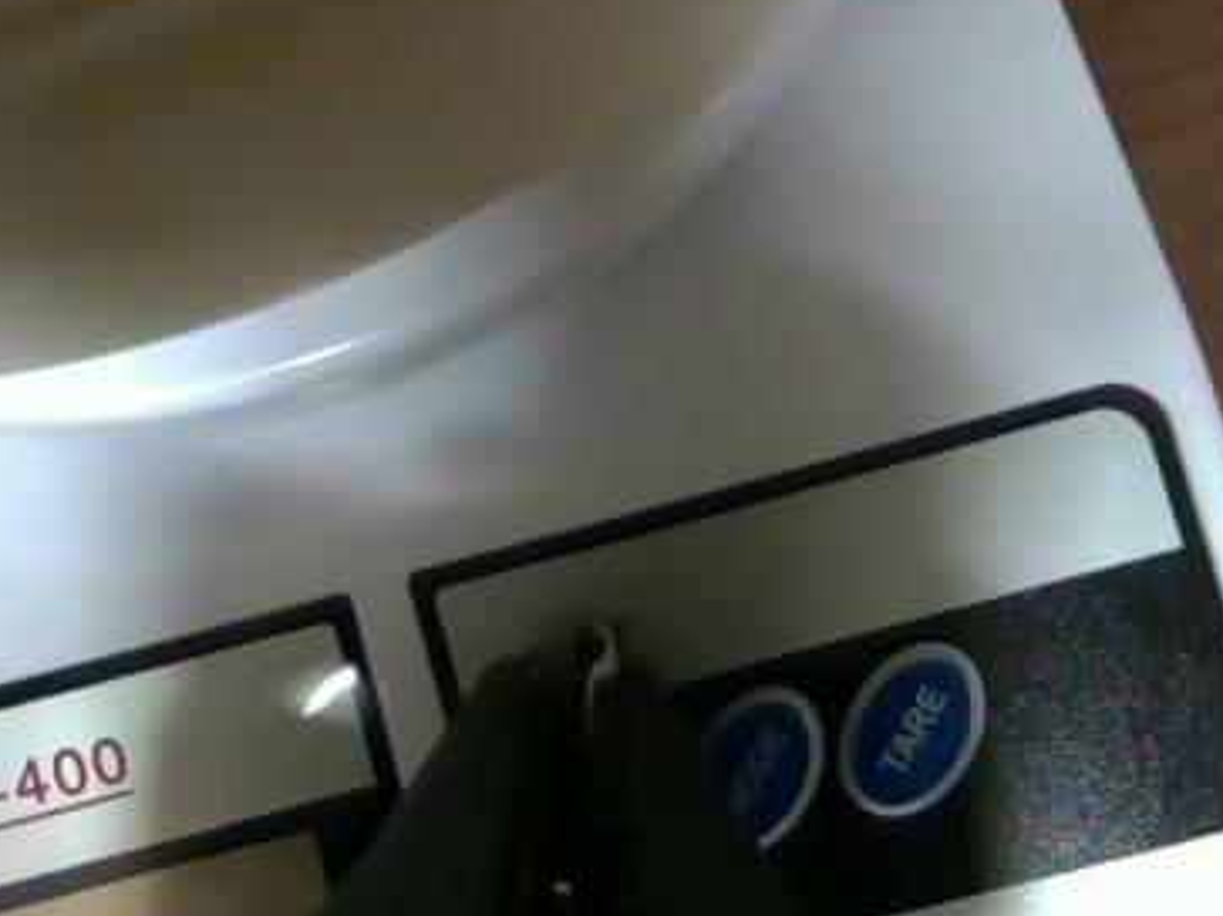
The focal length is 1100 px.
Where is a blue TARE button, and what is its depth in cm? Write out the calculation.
Position in the image: (914, 725)
Edge pixels: (873, 809), (952, 652)
Span in the image = sqrt((952 - 873)**2 + (809 - 652)**2) = 176 px
Actual span ~ 1.5 cm
Depth = focal length * actual span / span in the image = 1100 * 1.5 / 176 = 9.4 cm
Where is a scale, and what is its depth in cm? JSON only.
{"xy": [21, 678], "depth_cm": 9.8}
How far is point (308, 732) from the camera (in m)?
0.096
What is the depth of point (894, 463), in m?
0.097
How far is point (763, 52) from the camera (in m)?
0.101
